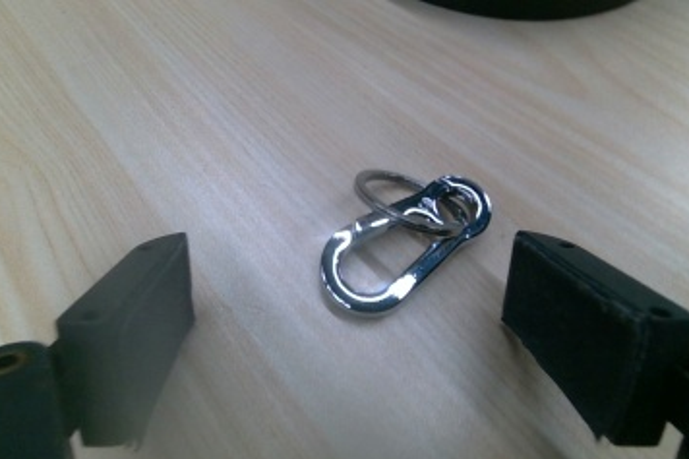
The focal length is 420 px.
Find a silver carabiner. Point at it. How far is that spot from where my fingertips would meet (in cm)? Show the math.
Where the fingertips would meet: at (344, 256), depth ≈ 11.2 cm
Silver carabiner: at (413, 214), depth ≈ 11.4 cm
Ahead = object depth − fingertip depth = 11.4 − 11.2 = 0.2 cm
Right of the fingertips ≈ 1.9 cm
Down from the fingertips ≈ -1.1 cm
Distance = √(ahead² + right² + down²) = √(0.2² + 1.9² + (-1.1)²) = 2.2 cm
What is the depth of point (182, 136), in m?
0.13
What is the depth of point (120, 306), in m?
0.06
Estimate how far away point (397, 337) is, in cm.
10.0
